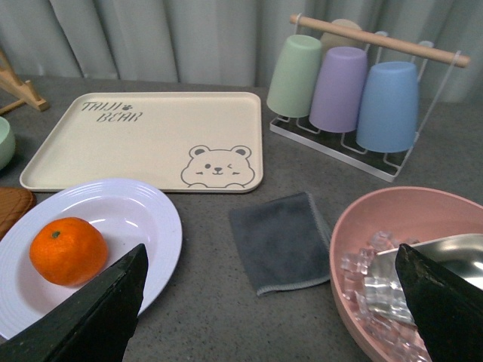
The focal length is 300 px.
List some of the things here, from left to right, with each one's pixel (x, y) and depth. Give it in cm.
- green bowl: [7, 136]; 47.3 cm
- brown woven coaster: [14, 202]; 43.3 cm
- wooden stand: [25, 92]; 61.0 cm
- orange fruit: [68, 251]; 31.7 cm
- white plate: [128, 213]; 41.7 cm
- cream bear tray: [168, 142]; 53.8 cm
- dark gray cloth: [282, 243]; 38.4 cm
- plastic cup: [293, 81]; 45.1 cm
- plastic cup: [329, 41]; 46.2 cm
- plastic cup: [336, 98]; 42.6 cm
- cup drying rack: [343, 147]; 51.0 cm
- plastic cup: [389, 111]; 39.1 cm
- pink bowl: [424, 214]; 33.6 cm
- metal scoop: [462, 254]; 28.1 cm

